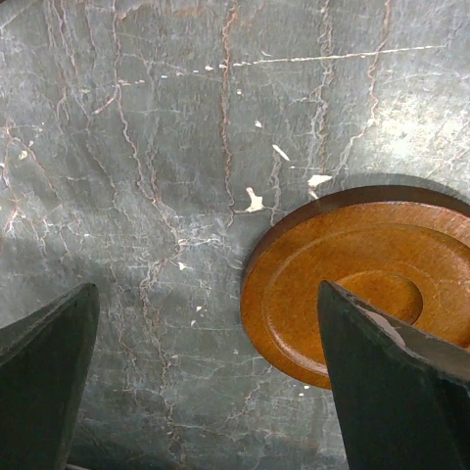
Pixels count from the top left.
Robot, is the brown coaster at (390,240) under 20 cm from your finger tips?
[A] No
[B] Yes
B

